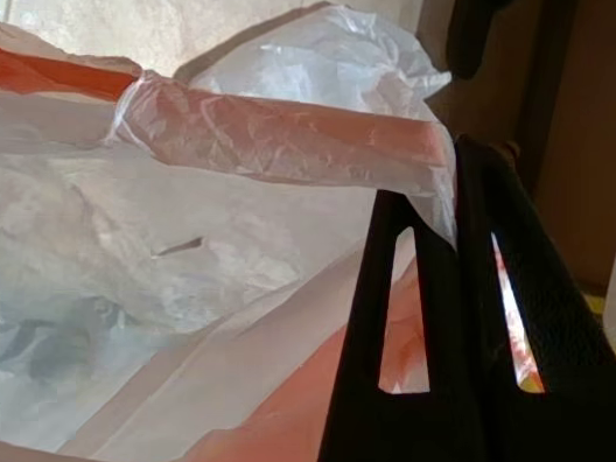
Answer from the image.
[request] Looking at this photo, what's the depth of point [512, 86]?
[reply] 1148 millimeters
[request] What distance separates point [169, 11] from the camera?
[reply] 681 millimeters
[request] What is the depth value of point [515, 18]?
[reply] 1111 millimeters
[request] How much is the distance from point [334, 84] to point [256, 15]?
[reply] 109 millimeters
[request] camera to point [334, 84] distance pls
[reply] 727 millimeters
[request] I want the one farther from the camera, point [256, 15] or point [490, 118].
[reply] point [490, 118]
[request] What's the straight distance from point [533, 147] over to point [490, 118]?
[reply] 119 millimeters
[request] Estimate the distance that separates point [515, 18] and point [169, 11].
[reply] 626 millimeters
